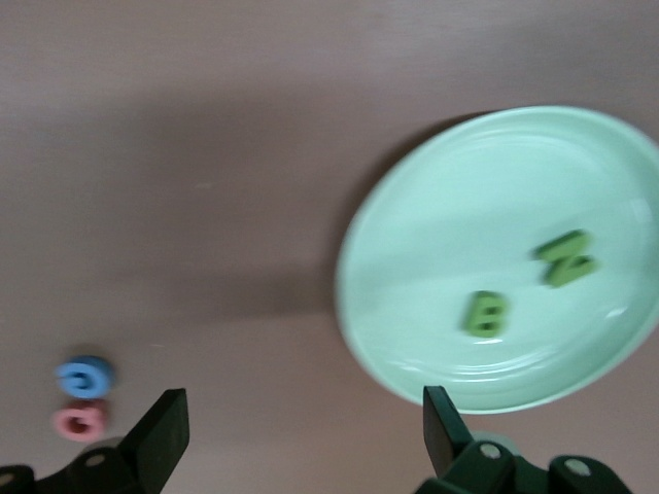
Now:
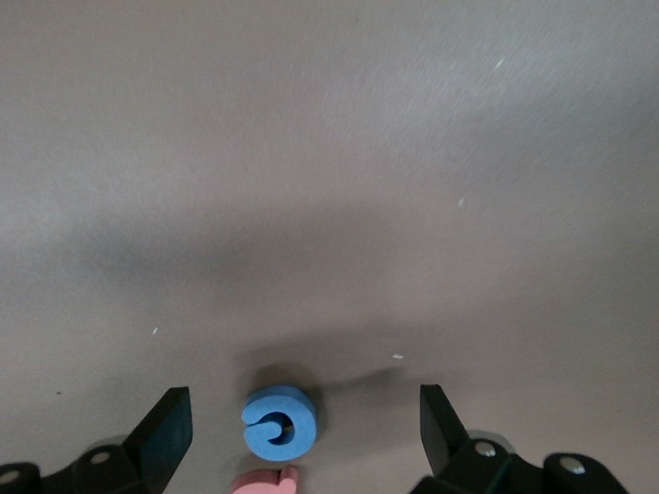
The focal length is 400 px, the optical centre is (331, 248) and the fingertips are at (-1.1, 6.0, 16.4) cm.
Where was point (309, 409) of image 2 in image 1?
[100, 371]
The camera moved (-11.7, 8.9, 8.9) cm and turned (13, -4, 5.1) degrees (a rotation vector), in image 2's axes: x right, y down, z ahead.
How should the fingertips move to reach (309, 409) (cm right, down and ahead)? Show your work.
Match in image 1: (100, 371)
Lens distortion: small
With the camera's turn undone = (100, 371) rotated by (-13, 4, -5.1) degrees = (130, 494)
Shift in x = 130 - 309 = -179 px
Pixels from centre = 130 - 331 = -201 px
Depth = (focal length * move right - pixels from centre * move ahead) / shift = (400 * (-11.7) - (-201) * 8.9) / (-179) = (-4680 - (-1788.9)) / (-179) = -2891.1 / (-179) = 16.2 cm
Right of the camera = (x - centre x) * depth / focal length = (309 - 331) * 16.2 / 400 = -0.9 cm
Down from the camera = (y - centre y) * depth / focal length = (409 - 248) * 16.2 / 400 = 6.5 cm
Offset = (right, down, depth) - fingertips = (-0.9, 6.5, 16.2) - (-1.1, 6.0, 16.4) = (0.2, 0.5, -0.2) cm
If I closed now, would that point be between the fingertips? yes
